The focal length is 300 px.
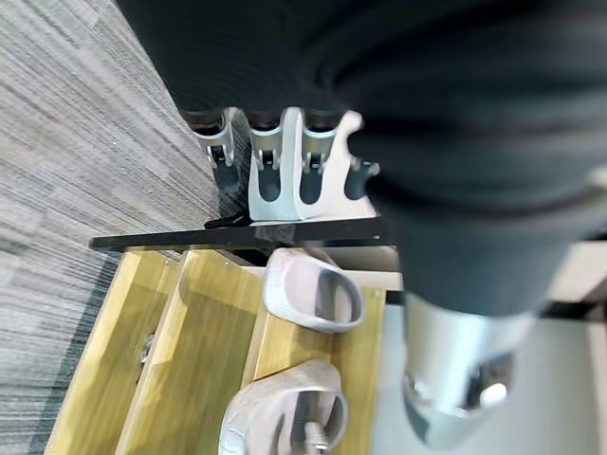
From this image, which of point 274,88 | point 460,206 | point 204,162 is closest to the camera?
point 460,206

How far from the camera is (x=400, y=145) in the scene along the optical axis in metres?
0.054

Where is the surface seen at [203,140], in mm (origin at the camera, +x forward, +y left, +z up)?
(138, 49, 49)

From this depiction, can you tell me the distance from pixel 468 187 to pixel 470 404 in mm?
53

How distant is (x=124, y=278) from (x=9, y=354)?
8.20 inches

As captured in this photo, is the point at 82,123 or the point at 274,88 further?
the point at 82,123

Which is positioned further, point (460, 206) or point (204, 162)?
point (204, 162)

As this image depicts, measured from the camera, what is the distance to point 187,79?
75 millimetres

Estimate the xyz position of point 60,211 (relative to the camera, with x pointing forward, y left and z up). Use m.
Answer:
(0.550, 0.463, 0.065)

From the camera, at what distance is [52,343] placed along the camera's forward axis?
54.0 cm

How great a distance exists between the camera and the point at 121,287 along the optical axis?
54.4 centimetres

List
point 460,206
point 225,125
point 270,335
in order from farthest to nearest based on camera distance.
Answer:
point 270,335 > point 225,125 > point 460,206

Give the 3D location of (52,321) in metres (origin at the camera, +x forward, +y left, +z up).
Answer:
(0.540, 0.468, -0.136)

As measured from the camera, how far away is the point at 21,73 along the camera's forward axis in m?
0.496

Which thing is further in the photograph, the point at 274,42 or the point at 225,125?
the point at 225,125

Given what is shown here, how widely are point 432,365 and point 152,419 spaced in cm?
46.2

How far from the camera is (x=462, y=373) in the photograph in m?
0.067

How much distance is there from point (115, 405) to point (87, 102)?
0.576m

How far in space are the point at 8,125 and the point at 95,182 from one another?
0.152m

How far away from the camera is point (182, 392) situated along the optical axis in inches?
17.46

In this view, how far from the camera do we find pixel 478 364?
0.215 feet

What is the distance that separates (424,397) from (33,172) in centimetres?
69.7

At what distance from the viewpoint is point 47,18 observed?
52.4cm
